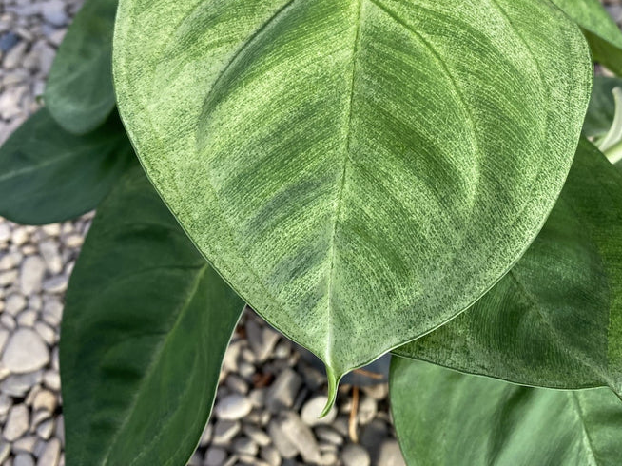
the frosted green leaf at column 350, row 96 / the gray stone at column 301, row 437 distance (m)	0.26
deeper of the gray stone at column 301, row 437 and the frosted green leaf at column 350, row 96	gray stone
